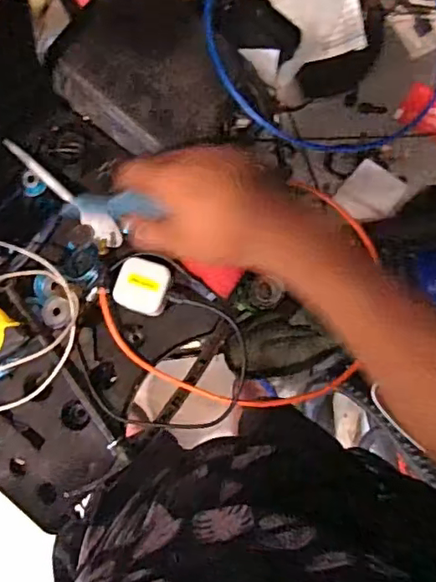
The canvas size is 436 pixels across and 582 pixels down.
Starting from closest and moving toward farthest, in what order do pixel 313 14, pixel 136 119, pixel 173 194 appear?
pixel 173 194
pixel 136 119
pixel 313 14

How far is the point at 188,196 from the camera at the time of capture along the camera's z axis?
39.5cm

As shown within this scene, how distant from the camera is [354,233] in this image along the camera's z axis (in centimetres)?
54.3

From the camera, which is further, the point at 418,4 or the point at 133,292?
the point at 418,4

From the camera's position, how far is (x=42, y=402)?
0.52 meters

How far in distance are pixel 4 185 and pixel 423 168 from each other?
1.340 ft

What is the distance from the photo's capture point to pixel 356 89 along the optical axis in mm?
578

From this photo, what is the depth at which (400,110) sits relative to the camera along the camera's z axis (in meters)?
0.58

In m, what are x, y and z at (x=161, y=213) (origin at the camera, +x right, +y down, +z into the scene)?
(-0.044, -0.056, 0.411)

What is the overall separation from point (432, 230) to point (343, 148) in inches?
4.56

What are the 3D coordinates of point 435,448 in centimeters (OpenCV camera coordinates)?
(13.9, 10.3, 39.5)

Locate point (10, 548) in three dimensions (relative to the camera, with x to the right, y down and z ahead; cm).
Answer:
(-61.3, 75.3, 159.3)

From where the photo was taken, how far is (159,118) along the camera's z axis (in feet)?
1.58

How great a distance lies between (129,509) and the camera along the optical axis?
1.872 ft

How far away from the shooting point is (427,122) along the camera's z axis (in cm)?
57.4

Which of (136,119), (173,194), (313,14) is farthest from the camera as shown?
(313,14)

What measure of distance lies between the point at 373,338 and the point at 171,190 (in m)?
0.17

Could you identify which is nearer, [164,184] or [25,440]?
[164,184]

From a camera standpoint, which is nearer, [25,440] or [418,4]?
[25,440]

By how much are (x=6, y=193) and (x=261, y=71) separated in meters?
0.27

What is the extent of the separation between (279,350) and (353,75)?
0.28 meters

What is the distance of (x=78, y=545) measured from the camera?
1.956ft

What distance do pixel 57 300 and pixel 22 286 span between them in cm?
4.7
